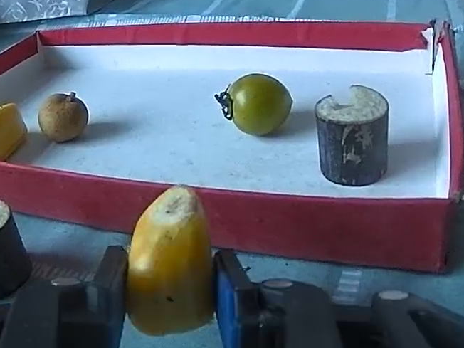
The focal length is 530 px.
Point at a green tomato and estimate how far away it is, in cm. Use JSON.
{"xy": [257, 102], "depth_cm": 27.8}
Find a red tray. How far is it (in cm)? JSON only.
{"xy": [158, 131], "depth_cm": 31.5}
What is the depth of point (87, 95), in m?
0.377
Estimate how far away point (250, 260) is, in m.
0.209
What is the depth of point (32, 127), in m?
0.346
